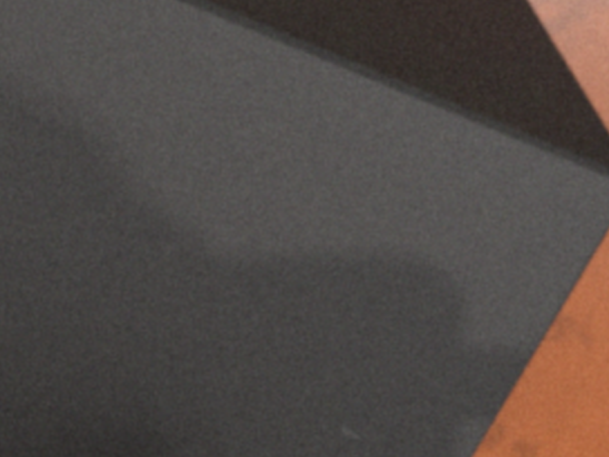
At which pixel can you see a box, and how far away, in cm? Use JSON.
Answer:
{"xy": [195, 249], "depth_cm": 13.9}

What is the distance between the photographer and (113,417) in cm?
14.9

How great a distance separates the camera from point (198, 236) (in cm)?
13.8

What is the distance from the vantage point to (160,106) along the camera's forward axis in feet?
0.432

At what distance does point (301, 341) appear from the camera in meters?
0.145

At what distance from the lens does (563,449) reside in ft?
0.791
